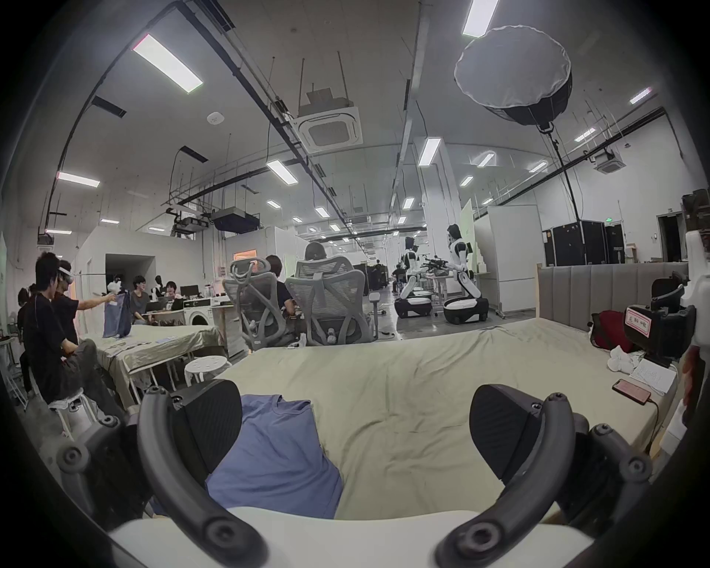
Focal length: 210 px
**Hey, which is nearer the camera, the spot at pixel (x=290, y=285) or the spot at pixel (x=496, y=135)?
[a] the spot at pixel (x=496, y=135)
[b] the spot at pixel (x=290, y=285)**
[b]

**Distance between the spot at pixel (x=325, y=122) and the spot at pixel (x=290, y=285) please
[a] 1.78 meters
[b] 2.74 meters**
[b]

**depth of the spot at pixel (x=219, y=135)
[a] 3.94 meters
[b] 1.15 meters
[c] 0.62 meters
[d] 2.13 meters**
[a]

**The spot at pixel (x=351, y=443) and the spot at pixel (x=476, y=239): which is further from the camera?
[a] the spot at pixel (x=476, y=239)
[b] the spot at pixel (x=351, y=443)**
[a]

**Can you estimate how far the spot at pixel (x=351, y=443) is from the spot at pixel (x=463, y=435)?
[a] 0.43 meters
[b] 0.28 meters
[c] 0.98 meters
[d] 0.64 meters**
[b]

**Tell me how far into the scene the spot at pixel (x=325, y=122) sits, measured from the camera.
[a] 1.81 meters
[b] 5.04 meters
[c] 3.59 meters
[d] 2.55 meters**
[d]

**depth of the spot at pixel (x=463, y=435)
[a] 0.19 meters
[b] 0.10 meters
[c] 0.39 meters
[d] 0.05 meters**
[c]

